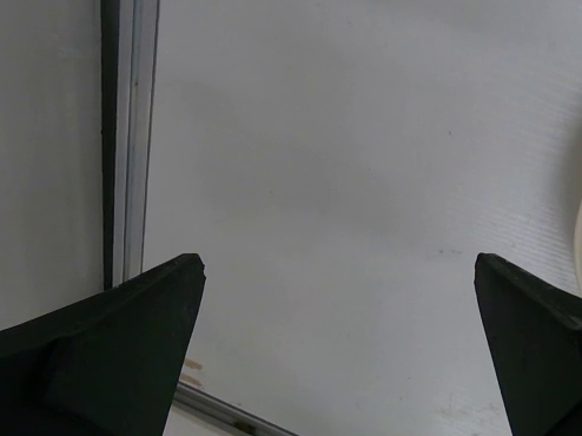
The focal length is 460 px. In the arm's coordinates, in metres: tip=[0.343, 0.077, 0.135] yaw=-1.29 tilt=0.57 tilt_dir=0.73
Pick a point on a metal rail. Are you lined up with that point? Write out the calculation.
Metal rail: at (132, 100)
Going straight down, the gripper lands at: (401, 164)
Gap right in the image ≈ -0.187 m
Gap up in the image ≈ 0.028 m
Image right, in the arm's axes = (cos(yaw), sin(yaw)) = (cos(-1.29), sin(-1.29)) = (0.277, -0.961)
Image up, in the arm's axes = (-sin(yaw), cos(yaw)) = (0.961, 0.277)
Move = gap right × image right + gap up × image up = -0.187 × (0.277, -0.961) + 0.028 × (0.961, 0.277) = (-0.025, 0.187) m
New position = tip + move = (0.343, 0.077) + (-0.025, 0.187) = (0.318, 0.264) m
Distance to move = √((-0.025)² + 0.187²) = 0.189 m
Lined up (within 0.02 m)? 0.189 ≥ 0.02, so no
